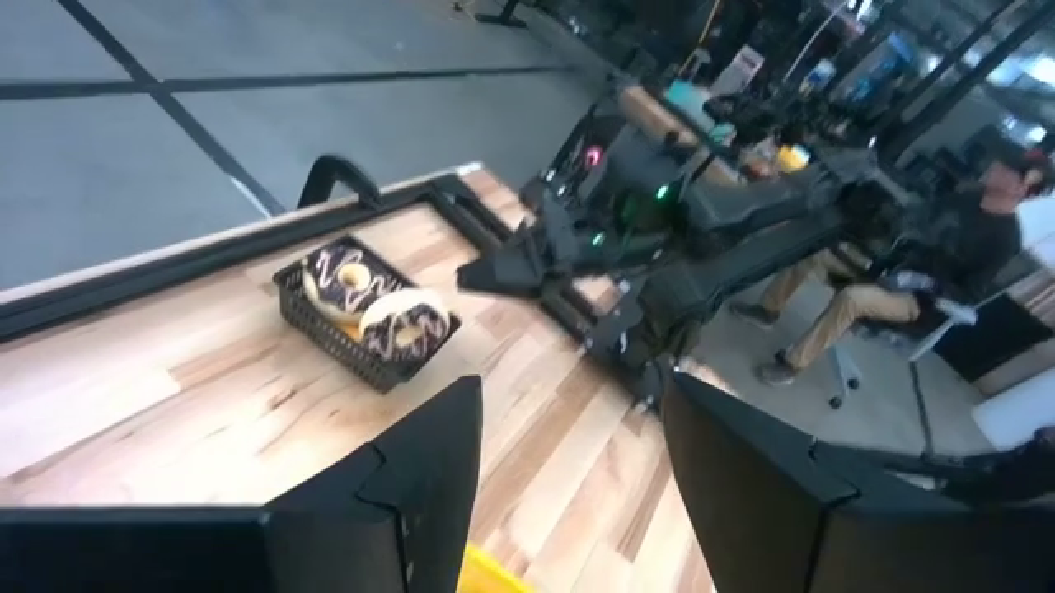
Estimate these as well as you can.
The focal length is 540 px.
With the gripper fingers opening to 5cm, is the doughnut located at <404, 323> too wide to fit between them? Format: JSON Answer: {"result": true}
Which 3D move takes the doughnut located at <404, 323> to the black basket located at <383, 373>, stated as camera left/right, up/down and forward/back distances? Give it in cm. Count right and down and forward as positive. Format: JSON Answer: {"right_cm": -2.1, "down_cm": 4.7, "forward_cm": 0.5}
